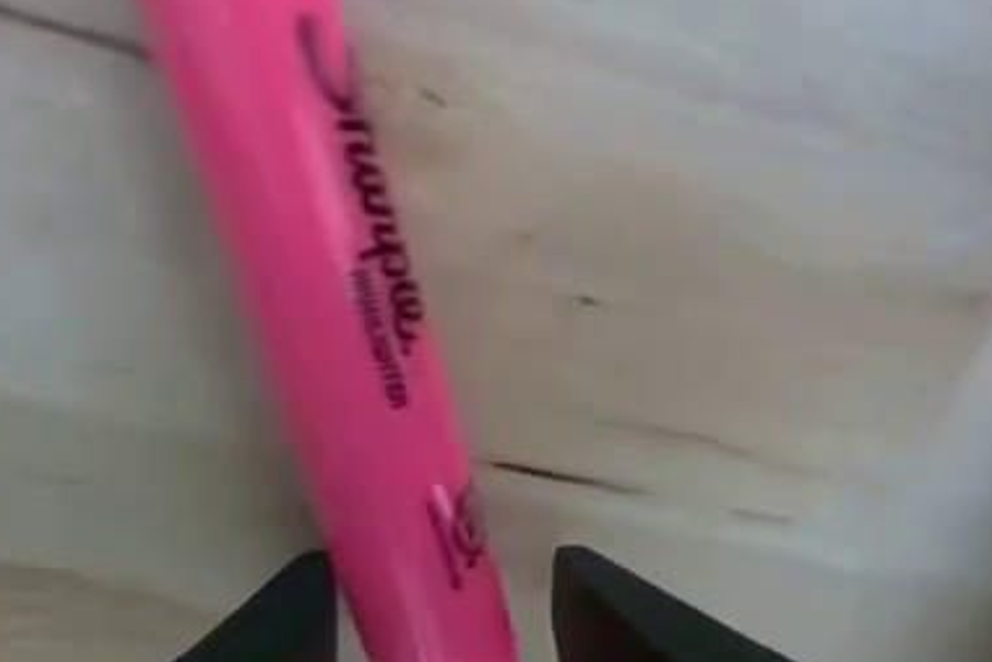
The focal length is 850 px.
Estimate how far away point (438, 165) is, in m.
0.083
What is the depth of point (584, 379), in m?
0.094
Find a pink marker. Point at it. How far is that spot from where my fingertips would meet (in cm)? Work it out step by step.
Where the fingertips would meet: pixel (463, 592), depth ≈ 10.9 cm
Pink marker: pixel (248, 37), depth ≈ 6.8 cm
Ahead = object depth - fingertip depth = 6.8 - 10.9 = -4.1 cm
Right of the fingertips ≈ -2.1 cm
Down from the fingertips ≈ -5.1 cm
Distance = sqrt(ahead^2 + right^2 + down^2) = sqrt((-4.1)^2 + (-2.1)^2 + (-5.1)^2) = 6.9 cm
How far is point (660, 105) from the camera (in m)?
0.082
